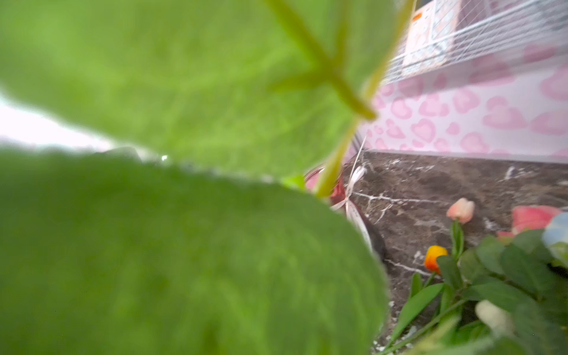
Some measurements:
Taking depth into account, point x=385, y=259 and point x=480, y=293 are 157 mm apart.
Taking depth into account, point x=411, y=263 and point x=501, y=75 are 391 mm apart.
Taking depth into account, point x=413, y=129 and point x=89, y=130 are 747 mm apart.
Of point x=480, y=293 and point x=413, y=129, the one sitting further away is point x=413, y=129.
Looking through the camera, point x=89, y=130 is about 60 mm away.
Looking at point x=385, y=259 and point x=306, y=306, the camera sits closer to point x=306, y=306.
